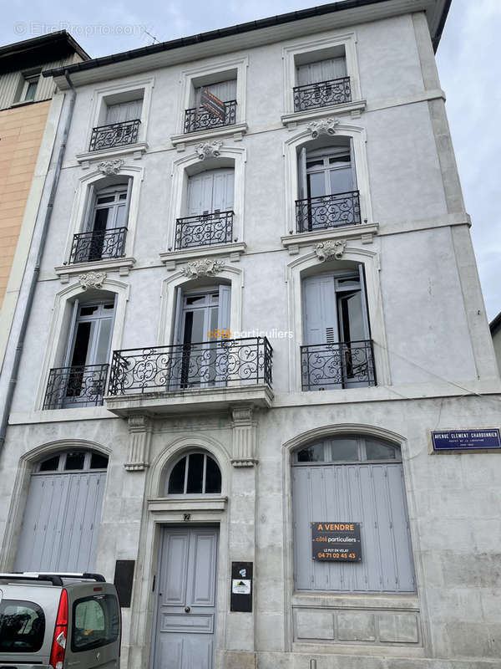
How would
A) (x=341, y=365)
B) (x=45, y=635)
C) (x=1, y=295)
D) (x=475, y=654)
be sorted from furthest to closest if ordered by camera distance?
(x=1, y=295) → (x=341, y=365) → (x=475, y=654) → (x=45, y=635)

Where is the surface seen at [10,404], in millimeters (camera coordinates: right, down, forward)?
(-5105, 1483, 10977)

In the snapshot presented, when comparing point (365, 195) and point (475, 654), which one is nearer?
point (475, 654)

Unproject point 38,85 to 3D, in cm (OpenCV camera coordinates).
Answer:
(-626, -735, 1527)

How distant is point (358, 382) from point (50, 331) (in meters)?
6.87

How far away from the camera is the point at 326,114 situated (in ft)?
39.7

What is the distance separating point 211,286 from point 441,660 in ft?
26.0

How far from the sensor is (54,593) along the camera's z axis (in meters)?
5.38

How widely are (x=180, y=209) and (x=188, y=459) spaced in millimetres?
5871

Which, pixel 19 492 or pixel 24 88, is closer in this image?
pixel 19 492

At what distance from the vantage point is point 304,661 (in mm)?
7867

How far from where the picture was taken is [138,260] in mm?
11812

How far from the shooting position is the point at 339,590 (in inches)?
328

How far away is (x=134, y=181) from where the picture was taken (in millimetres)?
12844

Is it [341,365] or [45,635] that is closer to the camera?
[45,635]

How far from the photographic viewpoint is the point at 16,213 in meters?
13.3

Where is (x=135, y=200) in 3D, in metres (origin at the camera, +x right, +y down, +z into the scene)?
(-2.80, -3.26, 12.57)

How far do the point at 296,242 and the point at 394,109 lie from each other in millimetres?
3917

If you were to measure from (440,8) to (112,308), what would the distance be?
1088 centimetres

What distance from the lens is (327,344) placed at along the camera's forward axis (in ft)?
32.5

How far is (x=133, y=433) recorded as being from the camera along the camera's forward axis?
32.6 ft

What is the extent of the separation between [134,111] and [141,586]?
1201cm

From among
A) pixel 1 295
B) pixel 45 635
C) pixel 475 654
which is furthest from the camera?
pixel 1 295
